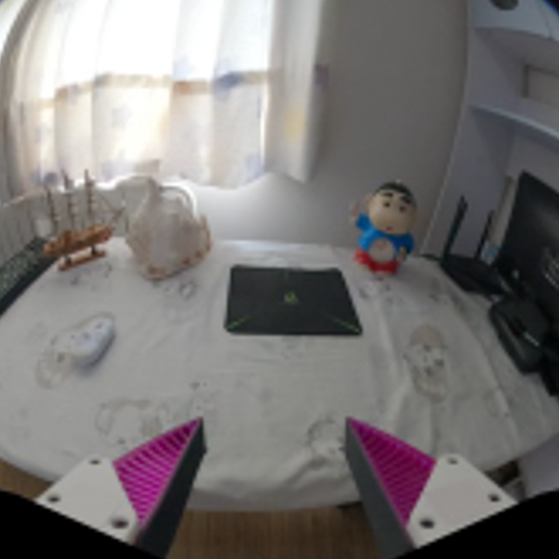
Prompt: Say whether the spot at pixel (279,252) sits closer to the lens than the spot at pixel (367,309) does.
1) No
2) Yes
Response: 1

Prompt: What's the depth of the spot at pixel (184,276) in this frame?
1) 60.5 centimetres
2) 105.0 centimetres
3) 182.2 centimetres
4) 34.9 centimetres
Response: 1

Prompt: Give me the range from the camera to the spot at pixel (455,167).
1) 22.8 centimetres
2) 43.7 centimetres
3) 83.7 centimetres
4) 160.3 centimetres
Response: 3

Prompt: Is it more than 100 centimetres from the camera to the spot at pixel (289,62)?
1) Yes
2) No
Response: 2

